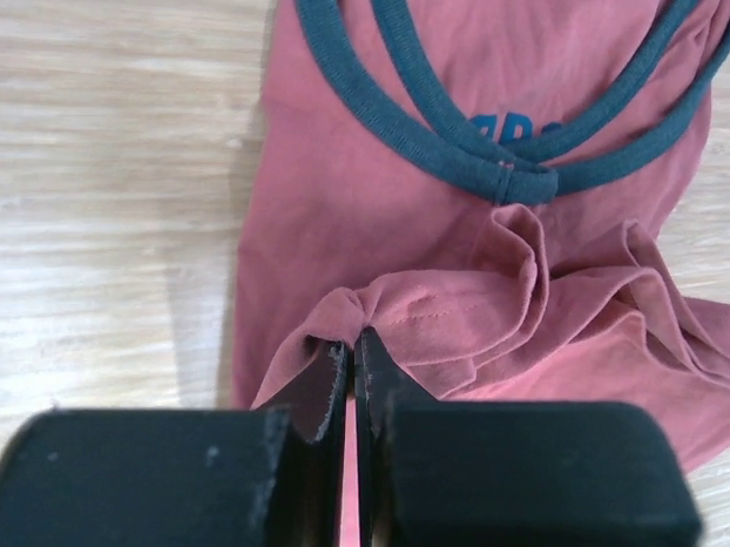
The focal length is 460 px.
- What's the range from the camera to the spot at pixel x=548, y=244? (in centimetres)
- around 24.4 cm
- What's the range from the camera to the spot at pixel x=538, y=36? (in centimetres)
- around 21.7 cm
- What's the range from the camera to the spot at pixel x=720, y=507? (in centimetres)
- around 41.1 cm
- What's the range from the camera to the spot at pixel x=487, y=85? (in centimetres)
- around 21.7 cm
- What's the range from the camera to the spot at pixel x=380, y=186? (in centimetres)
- around 21.3 cm
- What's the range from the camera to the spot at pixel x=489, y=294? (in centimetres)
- around 18.9 cm
